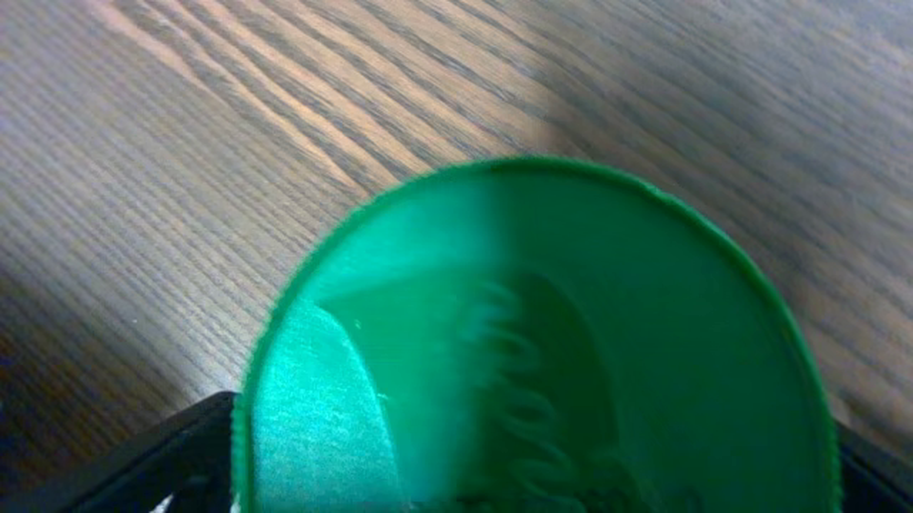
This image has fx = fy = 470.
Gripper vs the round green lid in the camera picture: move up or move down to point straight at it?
up

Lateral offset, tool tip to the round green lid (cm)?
right 0.9

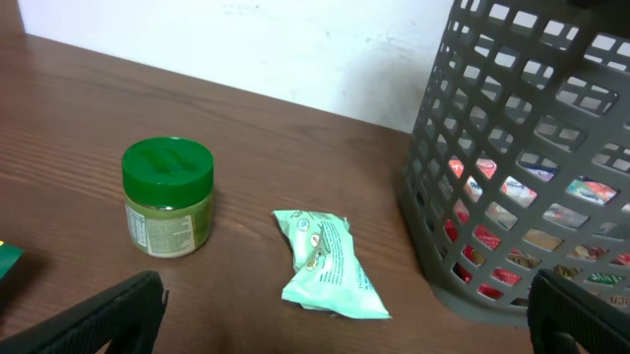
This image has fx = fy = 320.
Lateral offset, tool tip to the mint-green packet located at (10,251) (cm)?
left 19.1

